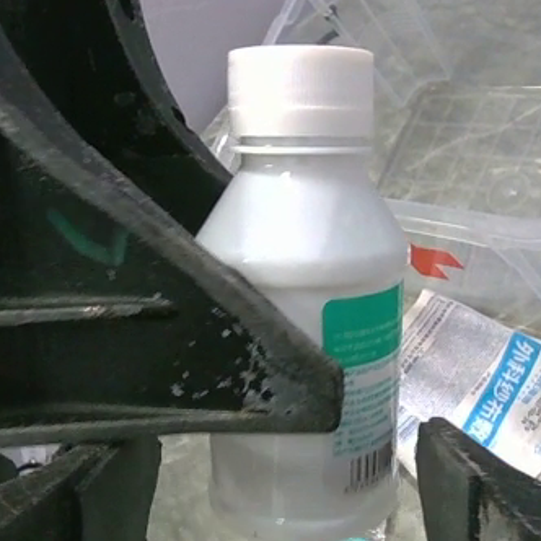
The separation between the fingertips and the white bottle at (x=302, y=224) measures 2.0 in.
